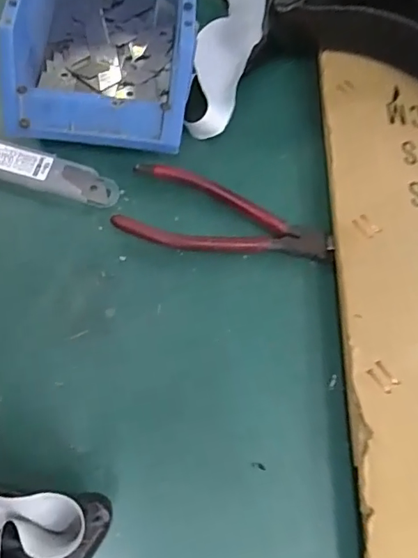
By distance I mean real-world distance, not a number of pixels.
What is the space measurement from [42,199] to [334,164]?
205 mm

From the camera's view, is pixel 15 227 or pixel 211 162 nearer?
pixel 15 227

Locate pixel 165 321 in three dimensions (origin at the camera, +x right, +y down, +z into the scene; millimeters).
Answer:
(-28, 26, 313)

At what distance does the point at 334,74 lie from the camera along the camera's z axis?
15.21 inches

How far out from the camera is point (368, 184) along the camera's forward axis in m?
0.36

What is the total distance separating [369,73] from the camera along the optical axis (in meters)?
0.39

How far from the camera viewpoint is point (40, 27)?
34.4 centimetres

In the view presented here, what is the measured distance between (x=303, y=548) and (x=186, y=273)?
0.16m

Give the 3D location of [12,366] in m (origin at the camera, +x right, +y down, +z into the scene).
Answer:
(-0.116, 0.051, 0.290)

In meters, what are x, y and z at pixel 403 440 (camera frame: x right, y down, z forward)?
(0.103, 0.086, 0.295)

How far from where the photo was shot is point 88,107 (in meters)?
0.31

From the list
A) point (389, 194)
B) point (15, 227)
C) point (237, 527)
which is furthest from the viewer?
point (389, 194)

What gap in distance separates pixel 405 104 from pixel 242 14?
15.0 cm

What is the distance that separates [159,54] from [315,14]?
11.7cm

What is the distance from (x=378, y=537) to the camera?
10.92 inches

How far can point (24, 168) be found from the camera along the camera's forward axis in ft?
1.05

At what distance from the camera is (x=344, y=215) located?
34.5cm

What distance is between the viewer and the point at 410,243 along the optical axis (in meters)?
0.34

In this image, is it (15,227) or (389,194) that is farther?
(389,194)

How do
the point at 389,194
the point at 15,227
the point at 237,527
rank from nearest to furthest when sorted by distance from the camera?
1. the point at 237,527
2. the point at 15,227
3. the point at 389,194

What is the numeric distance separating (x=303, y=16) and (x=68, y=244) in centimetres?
22.9

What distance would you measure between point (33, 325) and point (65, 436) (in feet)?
0.22

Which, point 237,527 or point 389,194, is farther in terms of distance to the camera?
point 389,194
